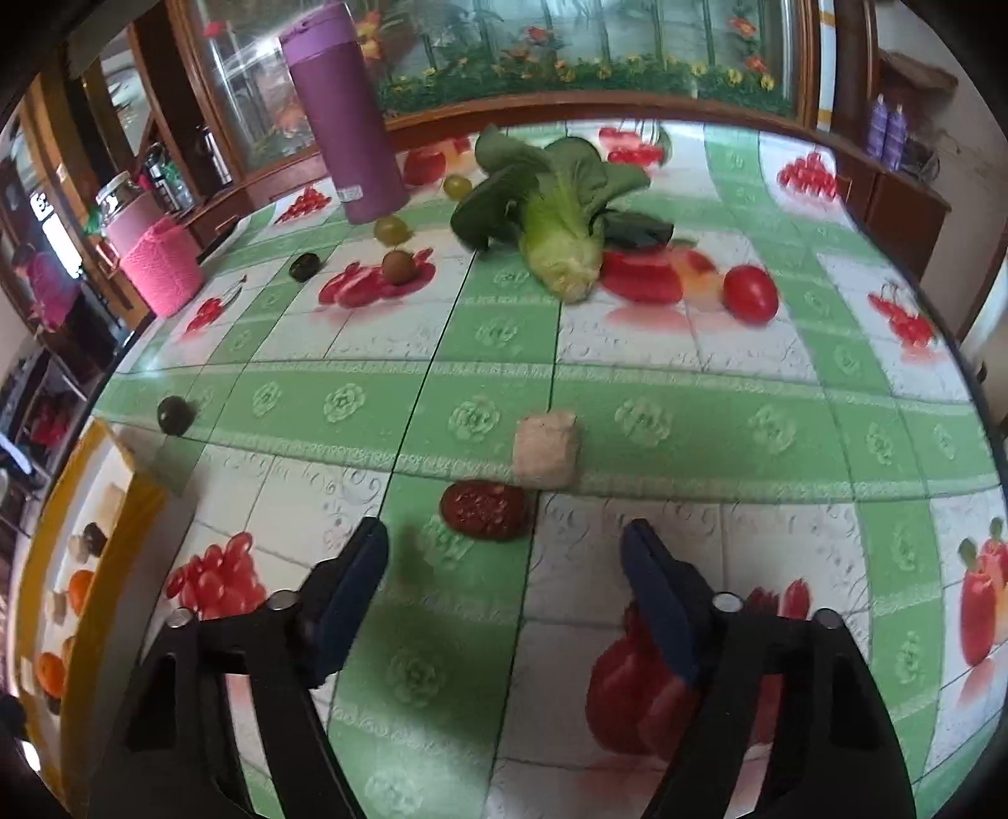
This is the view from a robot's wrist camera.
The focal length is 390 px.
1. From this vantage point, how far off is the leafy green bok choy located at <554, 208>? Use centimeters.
17.9 centimeters
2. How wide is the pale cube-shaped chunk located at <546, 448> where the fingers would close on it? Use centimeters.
2.2 centimeters
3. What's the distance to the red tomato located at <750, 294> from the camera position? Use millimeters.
154 millimeters
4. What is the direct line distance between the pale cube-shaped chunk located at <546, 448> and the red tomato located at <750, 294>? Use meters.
0.132 meters
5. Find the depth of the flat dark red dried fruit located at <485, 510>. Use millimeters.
117 millimeters
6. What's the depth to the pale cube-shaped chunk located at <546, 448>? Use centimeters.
12.1 centimeters
